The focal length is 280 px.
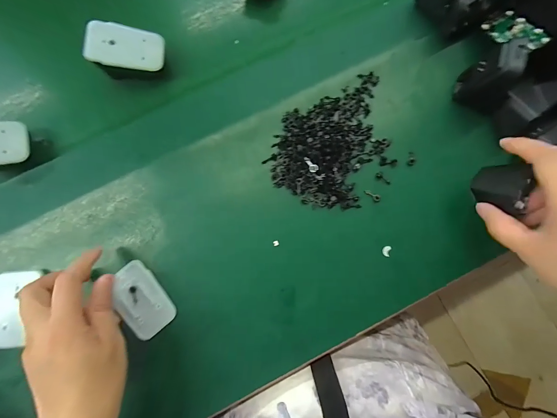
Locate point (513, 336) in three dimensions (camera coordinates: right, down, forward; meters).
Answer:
(0.729, 0.395, 0.873)

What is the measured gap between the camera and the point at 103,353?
20.6 centimetres

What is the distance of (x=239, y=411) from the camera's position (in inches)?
11.42

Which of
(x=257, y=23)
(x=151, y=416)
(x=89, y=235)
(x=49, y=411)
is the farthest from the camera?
(x=257, y=23)

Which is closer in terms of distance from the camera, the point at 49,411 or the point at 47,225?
the point at 49,411

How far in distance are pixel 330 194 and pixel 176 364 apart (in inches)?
8.85

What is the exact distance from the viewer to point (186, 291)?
28.5 cm

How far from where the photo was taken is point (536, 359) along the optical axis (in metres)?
0.831

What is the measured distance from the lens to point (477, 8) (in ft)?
0.926

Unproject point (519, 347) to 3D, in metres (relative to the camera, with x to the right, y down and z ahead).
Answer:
(0.737, 0.425, 0.861)

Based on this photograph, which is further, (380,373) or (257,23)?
(257,23)

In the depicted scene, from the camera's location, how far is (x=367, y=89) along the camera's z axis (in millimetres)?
301

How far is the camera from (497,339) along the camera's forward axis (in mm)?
901

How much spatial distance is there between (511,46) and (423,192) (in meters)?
0.141

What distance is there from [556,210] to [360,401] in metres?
0.223

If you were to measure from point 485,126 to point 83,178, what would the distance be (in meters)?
0.483

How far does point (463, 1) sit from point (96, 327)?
1.422 ft

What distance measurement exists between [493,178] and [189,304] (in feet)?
1.018

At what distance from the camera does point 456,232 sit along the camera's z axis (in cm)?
28.5

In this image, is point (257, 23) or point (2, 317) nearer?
point (2, 317)

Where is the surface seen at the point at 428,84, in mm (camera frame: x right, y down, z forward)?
(164, -136, 308)

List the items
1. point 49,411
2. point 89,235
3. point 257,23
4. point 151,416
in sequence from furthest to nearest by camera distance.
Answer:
point 257,23 > point 89,235 > point 151,416 > point 49,411

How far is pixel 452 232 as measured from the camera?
0.940 ft
